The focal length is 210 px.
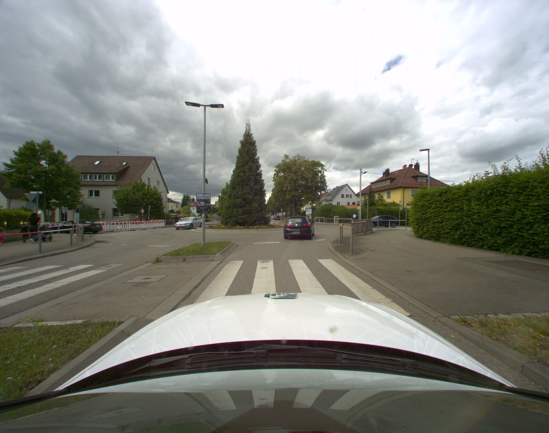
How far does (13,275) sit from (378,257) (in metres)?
10.7

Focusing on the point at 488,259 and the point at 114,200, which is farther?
the point at 114,200

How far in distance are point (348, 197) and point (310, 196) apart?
109 ft

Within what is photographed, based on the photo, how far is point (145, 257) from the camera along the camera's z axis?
785 cm

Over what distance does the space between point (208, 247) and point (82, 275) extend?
13.0 ft

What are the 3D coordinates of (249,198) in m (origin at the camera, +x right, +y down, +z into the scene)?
(-3.17, -1.87, 22.34)

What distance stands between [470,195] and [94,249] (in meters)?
17.1

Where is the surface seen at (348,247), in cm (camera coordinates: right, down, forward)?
(300, 133, 875)

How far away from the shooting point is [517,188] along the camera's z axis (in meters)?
6.40

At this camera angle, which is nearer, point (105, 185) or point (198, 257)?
point (198, 257)

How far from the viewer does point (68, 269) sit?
6204mm

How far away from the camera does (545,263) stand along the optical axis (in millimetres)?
5431

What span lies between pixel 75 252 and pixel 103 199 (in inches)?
1232

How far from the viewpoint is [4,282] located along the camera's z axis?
16.4 feet

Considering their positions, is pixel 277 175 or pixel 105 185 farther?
pixel 277 175

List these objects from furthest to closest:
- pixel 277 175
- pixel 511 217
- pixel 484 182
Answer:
pixel 277 175 → pixel 484 182 → pixel 511 217

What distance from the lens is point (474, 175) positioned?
8.65m

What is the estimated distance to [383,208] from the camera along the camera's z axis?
3111 cm

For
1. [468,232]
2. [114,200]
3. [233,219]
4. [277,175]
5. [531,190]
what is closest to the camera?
[531,190]

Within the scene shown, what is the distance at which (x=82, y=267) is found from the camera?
21.5 ft

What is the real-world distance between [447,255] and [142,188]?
119 feet

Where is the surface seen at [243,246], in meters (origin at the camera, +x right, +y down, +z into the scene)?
(-1.71, 1.51, 10.17)

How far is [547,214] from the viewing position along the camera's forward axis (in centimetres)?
569
